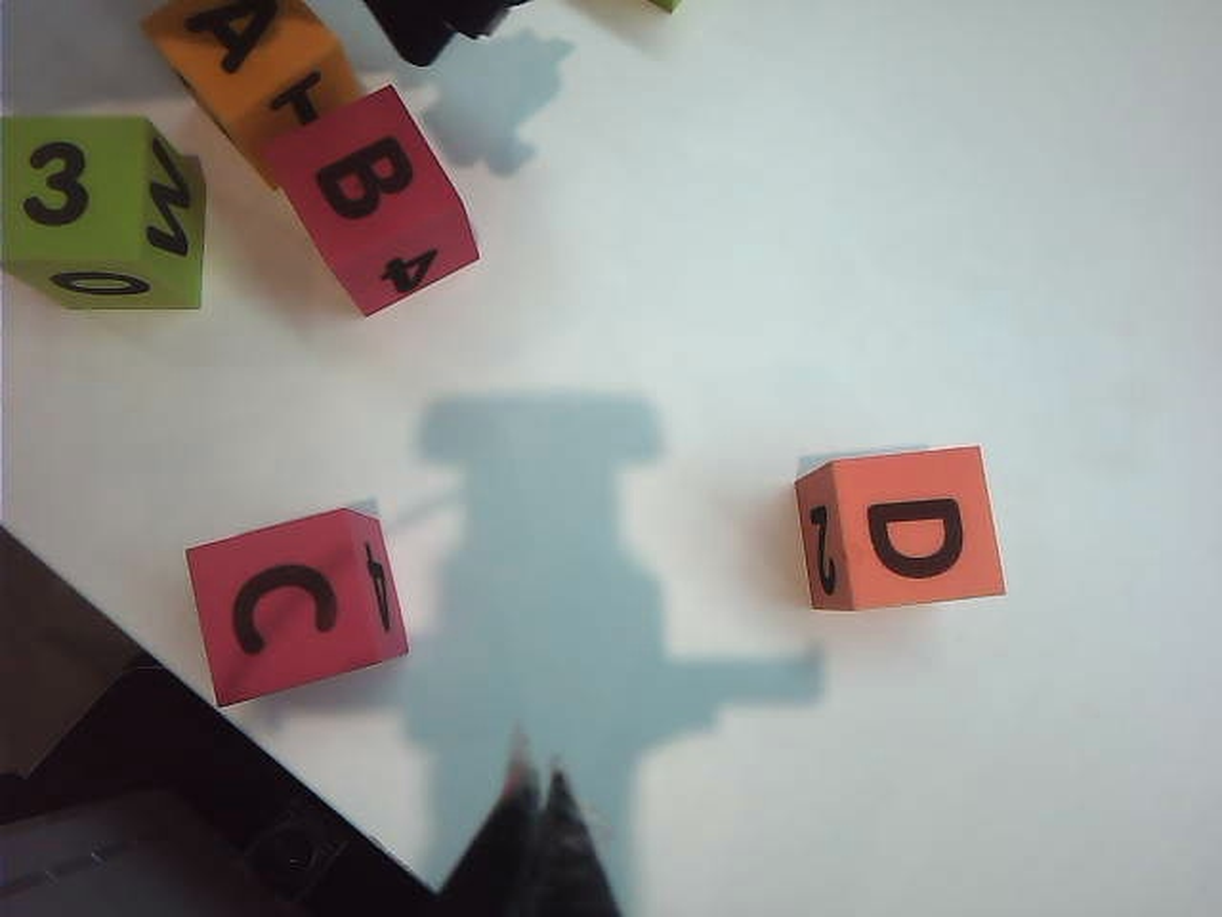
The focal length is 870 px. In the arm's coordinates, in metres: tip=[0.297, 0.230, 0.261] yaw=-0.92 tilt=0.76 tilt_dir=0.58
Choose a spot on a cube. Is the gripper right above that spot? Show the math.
Cube: pixel (247, 63)
Where the gripper would land: (561, 684)
Gap right in the image ≈ -0.115 m
Gap up in the image ≈ 0.209 m
Image right, in the arm's axes = (cos(yaw), sin(yaw)) = (cos(-0.92), sin(-0.92)) = (0.606, -0.796)
Image up, in the arm's axes = (-sin(yaw), cos(yaw)) = (0.796, 0.606)
Move = gap right × image right + gap up × image up = -0.115 × (0.606, -0.796) + 0.209 × (0.796, 0.606) = (0.097, 0.218) m
Target = tip + move = (0.297, 0.230) + (0.097, 0.218) = (0.394, 0.448) m
Distance to move = √(0.097² + 0.218²) = 0.239 m
Lined up (within 0.02 m)? 0.239 ≥ 0.02, so no
